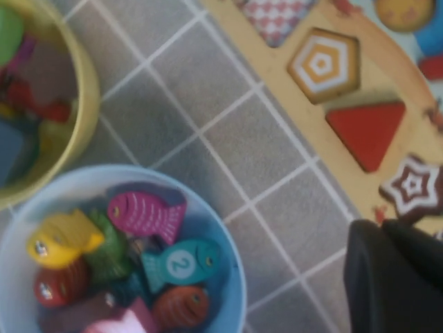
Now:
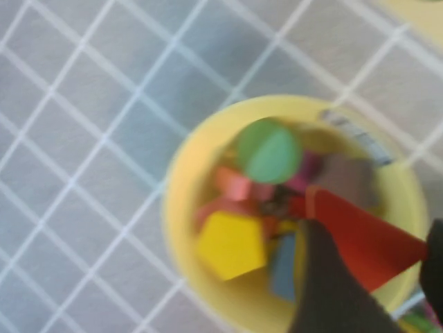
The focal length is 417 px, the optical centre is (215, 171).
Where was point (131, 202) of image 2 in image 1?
out of view
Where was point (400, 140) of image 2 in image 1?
[134, 52]
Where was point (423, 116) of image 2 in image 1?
[157, 33]
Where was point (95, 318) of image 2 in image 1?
out of view
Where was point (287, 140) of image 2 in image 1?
[10, 17]
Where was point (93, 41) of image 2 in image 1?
out of view
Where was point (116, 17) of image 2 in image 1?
out of view
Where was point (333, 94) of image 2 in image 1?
out of view
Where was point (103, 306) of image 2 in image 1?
out of view
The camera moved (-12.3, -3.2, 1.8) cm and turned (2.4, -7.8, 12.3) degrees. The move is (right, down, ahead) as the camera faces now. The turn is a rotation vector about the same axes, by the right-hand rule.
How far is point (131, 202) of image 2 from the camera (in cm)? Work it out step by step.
Match in image 1: out of view, so can't triangulate
Depth ≈ 26.7 cm
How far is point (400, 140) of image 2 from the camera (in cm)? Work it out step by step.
Match in image 1: (134, 52)
Lens distortion: small
With the camera's turn undone = (134, 52) rotated by (-2.4, 7.8, -12.3) degrees = (171, 86)
Shift in x = 171 - 400 = -229 px
Pixels from centre = 171 - 215 = -44 px
Depth = (focal length × move right - pixels from centre × move ahead) / shift = (417 × (-12.3) - (-44) × 1.8) / (-229) = (-5129.1 - (-79.2)) / (-229) = -5049.9 / (-229) = 22.1 cm
